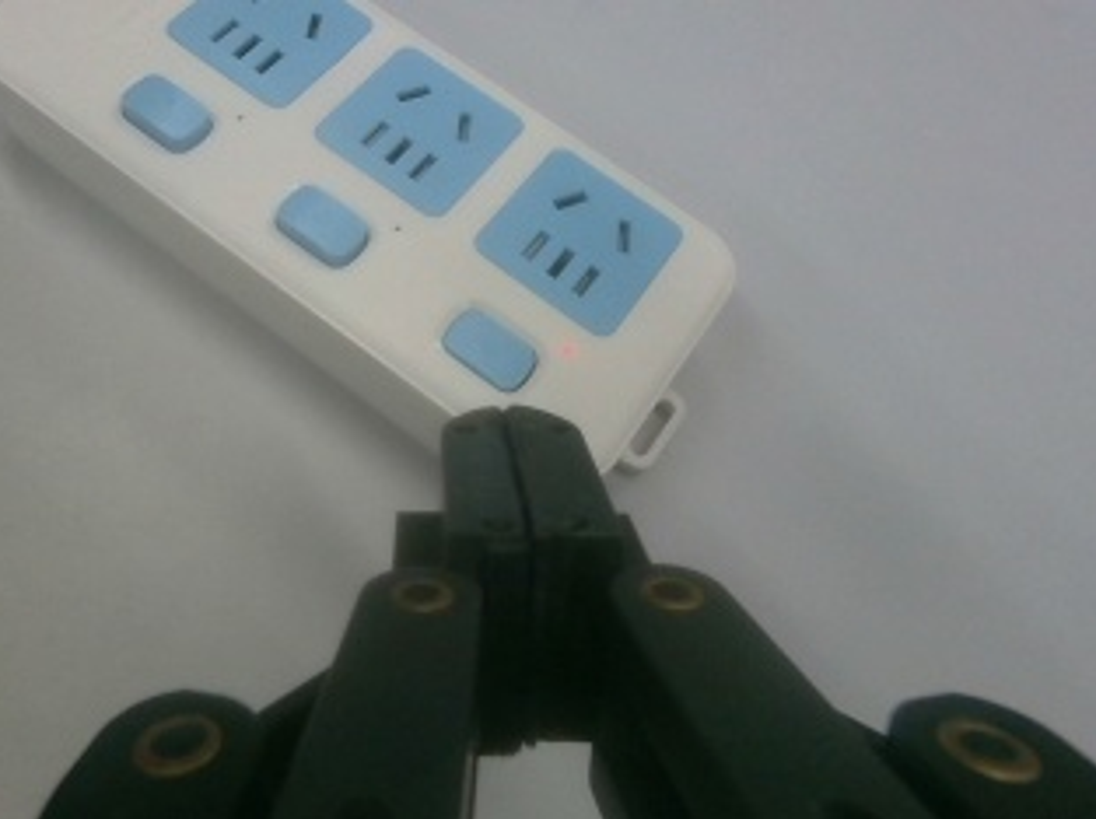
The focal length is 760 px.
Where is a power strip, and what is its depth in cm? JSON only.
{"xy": [481, 274], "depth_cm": 15.4}
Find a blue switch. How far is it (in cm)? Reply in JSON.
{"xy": [484, 344], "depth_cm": 14.9}
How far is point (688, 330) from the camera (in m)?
0.155
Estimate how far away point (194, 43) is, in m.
0.165
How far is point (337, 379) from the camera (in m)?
0.171
